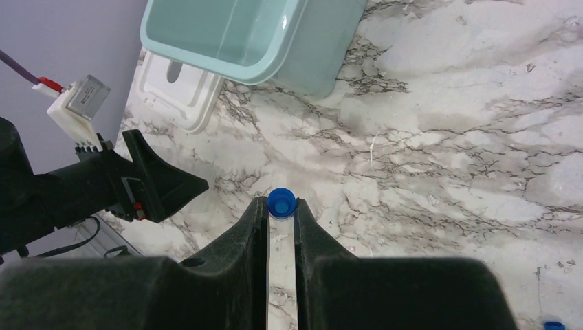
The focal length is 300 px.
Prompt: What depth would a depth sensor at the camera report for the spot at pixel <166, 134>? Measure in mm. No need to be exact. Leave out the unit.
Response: 535

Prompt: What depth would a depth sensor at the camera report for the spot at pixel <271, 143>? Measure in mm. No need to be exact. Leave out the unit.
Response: 408

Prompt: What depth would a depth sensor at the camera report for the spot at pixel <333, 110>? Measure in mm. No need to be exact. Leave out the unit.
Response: 362

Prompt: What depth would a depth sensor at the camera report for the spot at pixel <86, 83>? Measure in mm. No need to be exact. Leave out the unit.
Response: 292

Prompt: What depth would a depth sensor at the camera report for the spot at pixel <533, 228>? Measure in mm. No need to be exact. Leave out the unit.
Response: 252

